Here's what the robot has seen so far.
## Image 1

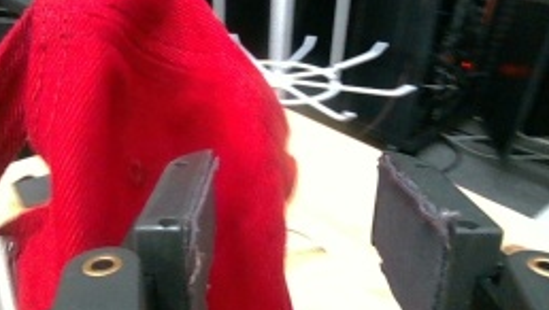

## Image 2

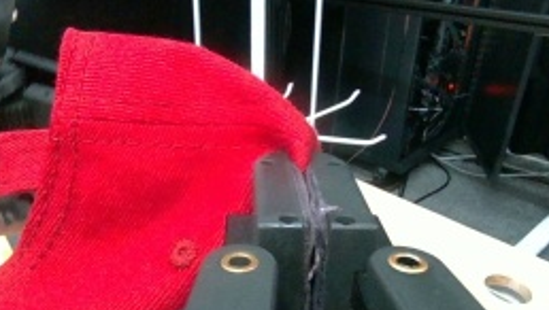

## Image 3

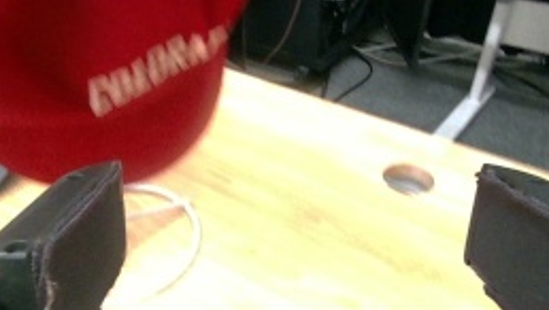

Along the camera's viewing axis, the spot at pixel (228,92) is 0.61 m out.
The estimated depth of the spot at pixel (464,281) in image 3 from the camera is 0.36 m.
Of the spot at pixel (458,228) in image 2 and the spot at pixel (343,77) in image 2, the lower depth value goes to the spot at pixel (458,228) in image 2.
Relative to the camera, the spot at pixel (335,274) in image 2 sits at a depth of 0.08 m.
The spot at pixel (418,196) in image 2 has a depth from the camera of 1.91 m.
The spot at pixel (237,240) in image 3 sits 0.39 m from the camera.
